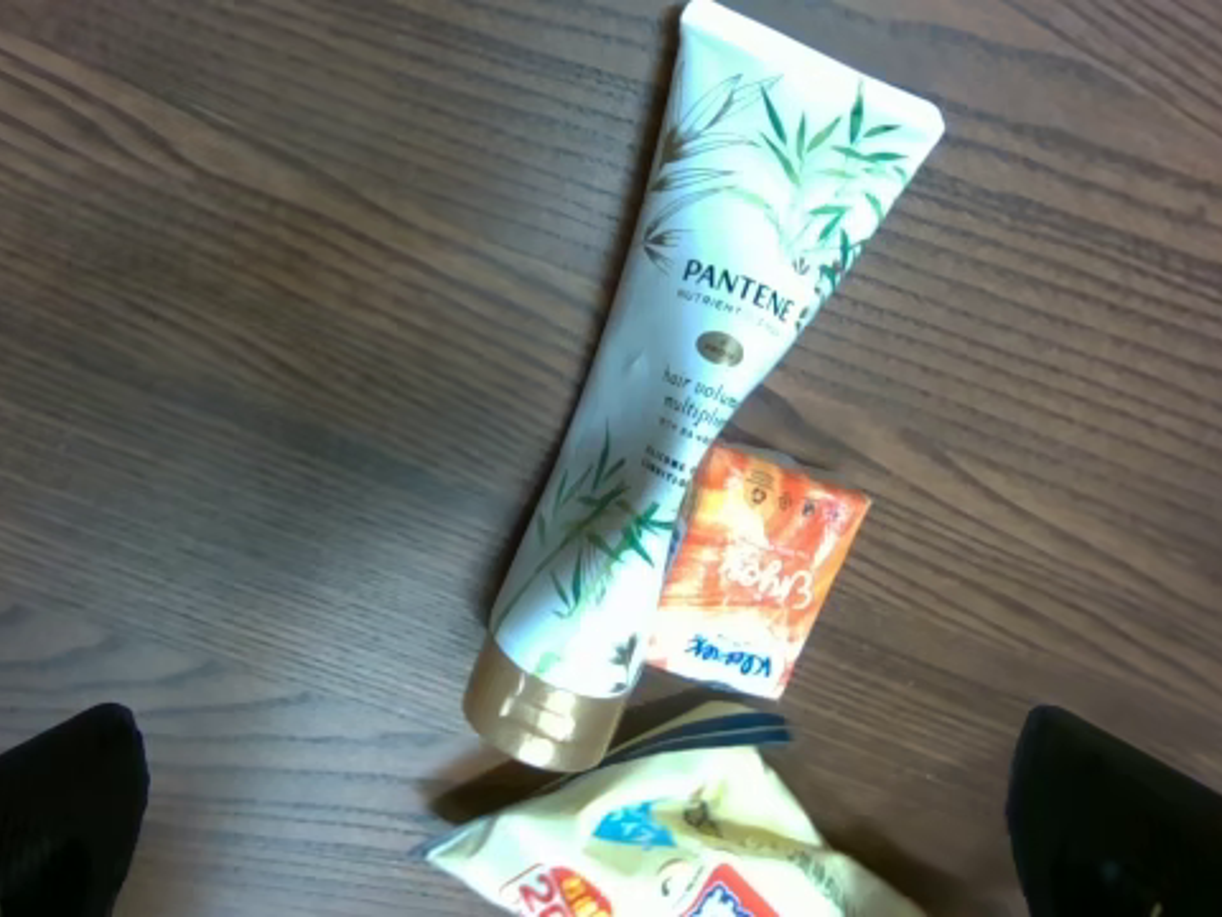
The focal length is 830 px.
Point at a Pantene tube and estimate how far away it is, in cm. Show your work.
Position in the image: (795, 141)
Edges: (497, 745), (820, 55)
Apparent span = sqrt((820 - 497)^2 + (745 - 55)^2) = 762 px
Physical span: about 20.9 cm
Depth = focal length * physical span / apparent span = 830 * 20.9 / 762 = 22.8 cm
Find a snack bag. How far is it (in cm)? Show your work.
Position in the image: (767, 520)
Edges: (698, 679), (792, 467)
Apparent span = sqrt((792 - 698)^2 + (679 - 467)^2) = 232 px
Physical span: about 7.4 cm
Depth = focal length * physical span / apparent span = 830 * 7.4 / 232 = 26.5 cm
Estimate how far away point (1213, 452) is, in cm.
28.8
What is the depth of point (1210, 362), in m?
0.28
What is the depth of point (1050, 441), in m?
0.28
